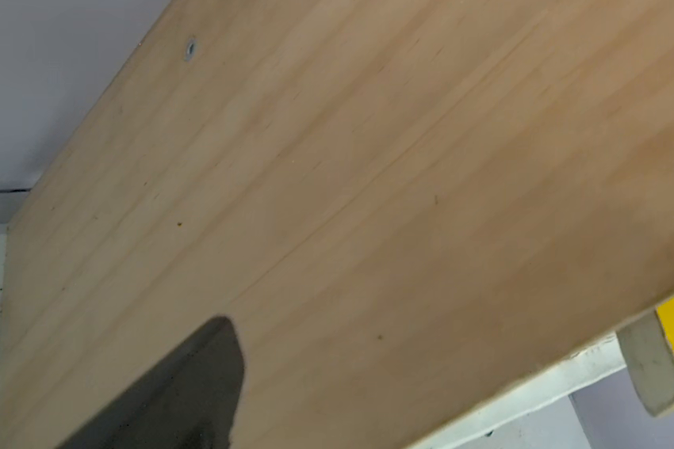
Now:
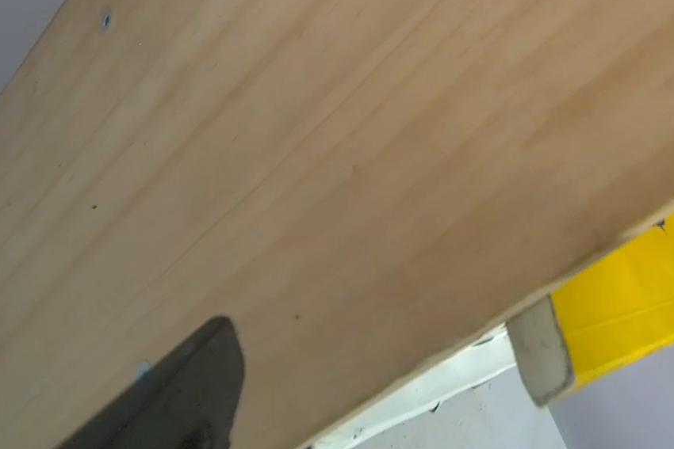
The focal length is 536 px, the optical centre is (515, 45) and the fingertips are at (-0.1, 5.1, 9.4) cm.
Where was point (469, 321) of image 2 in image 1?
[552, 349]
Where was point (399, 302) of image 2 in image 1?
[480, 329]
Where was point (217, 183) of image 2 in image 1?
[300, 207]
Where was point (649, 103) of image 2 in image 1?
out of view
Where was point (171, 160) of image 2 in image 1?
[256, 183]
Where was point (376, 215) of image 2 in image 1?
[457, 245]
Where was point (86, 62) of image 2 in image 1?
[170, 88]
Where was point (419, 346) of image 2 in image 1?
[502, 370]
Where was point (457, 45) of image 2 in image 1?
[537, 85]
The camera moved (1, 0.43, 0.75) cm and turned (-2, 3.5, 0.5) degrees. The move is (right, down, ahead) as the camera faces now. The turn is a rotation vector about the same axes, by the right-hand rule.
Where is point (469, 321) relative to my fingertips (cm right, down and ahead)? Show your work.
In image 1: (552, 349)
Lens distortion: small
Without the rotation = (552, 349) rotated by (2, -3.5, -0.5) degrees = (521, 324)
Shift in x = 521 - 469 = 52 px
Pixels from centre = 521 - 515 = 6 px
Depth = (focal length × move right - pixels from centre × move ahead) / shift = (536 × 1 - 6 × 0.75) / 52 = (536 - 4.5) / 52 = 531.5 / 52 = 10.2 cm
Right of the camera ≈ -0.9 cm
Down from the camera ≈ 4.9 cm
Offset = (right, down, depth) - fingertips = (-0.9, 4.9, 10.2) - (-0.1, 5.1, 9.4) = (-0.8, -0.2, 0.8) cm
Would closing now pinch that exact spot? maybe
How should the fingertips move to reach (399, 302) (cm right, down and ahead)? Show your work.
In image 1: (480, 329)
Lens distortion: small
Without the rotation = (480, 329) rotated by (2, -3.5, -0.5) degrees = (450, 307)
Shift in x = 450 - 399 = 51 px
Pixels from centre = 450 - 515 = -65 px
Depth = (focal length × move right - pixels from centre × move ahead) / shift = (536 × 1 - (-65) × 0.75) / 51 = (536 - (-48.75)) / 51 = 584.75 / 51 = 11.5 cm
Right of the camera ≈ -2.5 cm
Down from the camera ≈ 5.2 cm
Offset = (right, down, depth) - fingertips = (-2.5, 5.2, 11.5) - (-0.1, 5.1, 9.4) = (-2.4, 0.1, 2.1) cm
Would closing now pinch that exact spot? no
